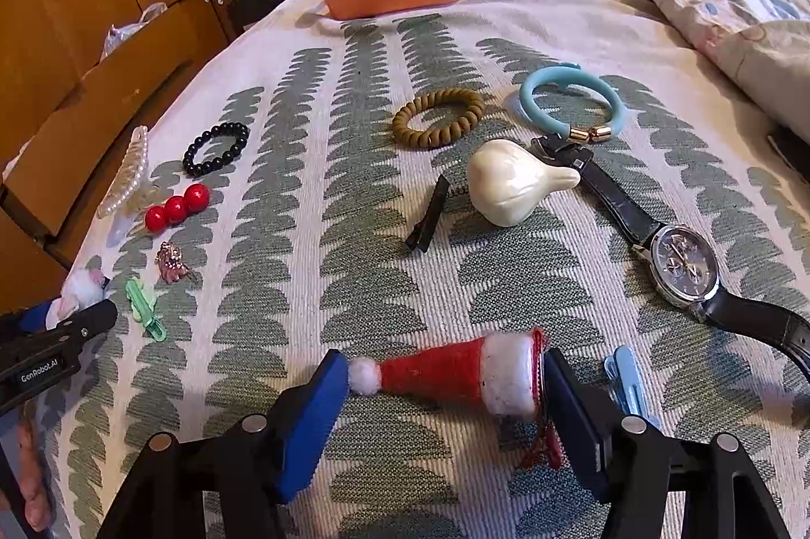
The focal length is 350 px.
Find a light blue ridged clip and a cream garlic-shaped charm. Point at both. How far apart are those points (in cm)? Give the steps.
Light blue ridged clip: at (620, 366), depth ≈ 10.4 cm
Cream garlic-shaped charm: at (507, 182), depth ≈ 11.8 cm
Gap in the image plane ≈ 7.3 cm
Depth gap = 11.8 - 10.4 = 1.4 cm
Total distance = √(gap in the image plane² + depth gap²) = √(7.3² + 1.4²) = 7.4 cm
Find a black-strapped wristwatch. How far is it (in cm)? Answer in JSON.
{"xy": [681, 259], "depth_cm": 12.6}
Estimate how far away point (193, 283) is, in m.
0.166
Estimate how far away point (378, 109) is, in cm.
22.0
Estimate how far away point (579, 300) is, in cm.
12.7
